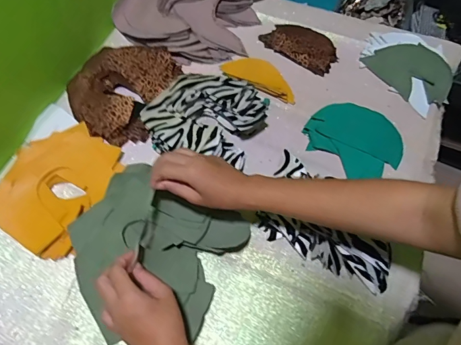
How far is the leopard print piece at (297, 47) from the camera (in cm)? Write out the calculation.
Edge pixels: (259, 35), (329, 72)
Physical size: about 14.7 cm
Size in the image = sqrt((329 - 259)^2 + (72 - 35)^2) = 79 px
Focal length: about 380 px
Distance from the camera = focal length * physical size / size in the image = 380 * 14.7 / 79 = 70.7 cm
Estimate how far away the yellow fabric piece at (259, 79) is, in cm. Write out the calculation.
Edge pixels: (220, 66), (294, 101)
Physical size: about 14.6 cm
Size in the image = sqrt((294 - 220)^2 + (101 - 66)^2) = 82 px
Distance from the camera = focal length * physical size / size in the image = 380 * 14.6 / 82 = 67.7 cm
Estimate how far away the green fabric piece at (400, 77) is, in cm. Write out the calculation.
Edge pixels: (378, 50), (442, 103)
Physical size: about 14.6 cm
Size in the image = sqrt((442 - 378)^2 + (103 - 50)^2) = 83 px
Distance from the camera = focal length * physical size / size in the image = 380 * 14.6 / 83 = 66.8 cm
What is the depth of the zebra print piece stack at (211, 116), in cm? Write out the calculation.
Edge pixels: (140, 115), (267, 115)
Physical size: about 20.2 cm
Size in the image = 267 - 140 = 127 px
Distance from the camera = focal length * physical size / size in the image = 380 * 20.2 / 127 = 60.4 cm
